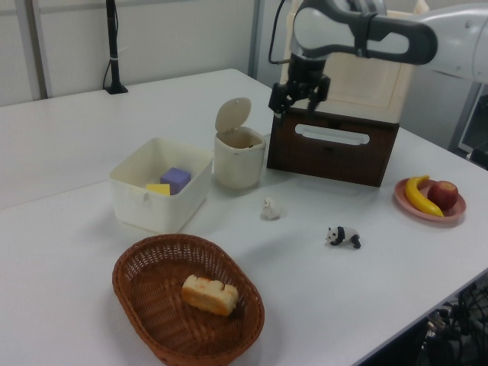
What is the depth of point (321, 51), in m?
0.78
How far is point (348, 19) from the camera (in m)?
0.72
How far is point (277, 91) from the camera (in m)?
0.98
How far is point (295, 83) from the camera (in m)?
0.98
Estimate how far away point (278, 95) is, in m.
0.98
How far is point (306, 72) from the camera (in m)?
0.95
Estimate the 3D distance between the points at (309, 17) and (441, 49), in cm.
21.6
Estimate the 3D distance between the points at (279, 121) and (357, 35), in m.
0.34
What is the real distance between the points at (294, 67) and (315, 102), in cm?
12.2
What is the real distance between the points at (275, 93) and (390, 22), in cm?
33.8
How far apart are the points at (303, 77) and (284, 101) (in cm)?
7.5
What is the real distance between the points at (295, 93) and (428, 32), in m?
0.37
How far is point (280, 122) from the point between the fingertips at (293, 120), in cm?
4.8
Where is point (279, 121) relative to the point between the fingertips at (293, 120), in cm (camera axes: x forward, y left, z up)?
-3.4, 3.4, -0.6
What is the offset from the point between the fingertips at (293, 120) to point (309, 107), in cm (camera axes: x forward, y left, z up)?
0.1, -3.9, 3.0
